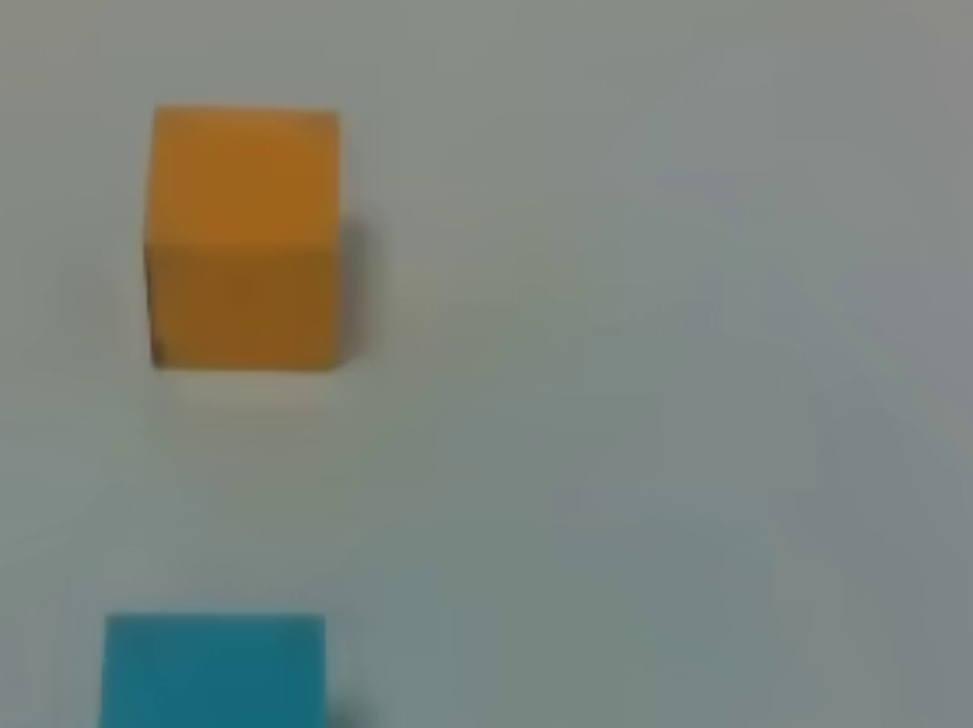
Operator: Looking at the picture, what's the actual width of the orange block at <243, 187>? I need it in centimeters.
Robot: 4.0 cm
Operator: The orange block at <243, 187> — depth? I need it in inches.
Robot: 18.1 in
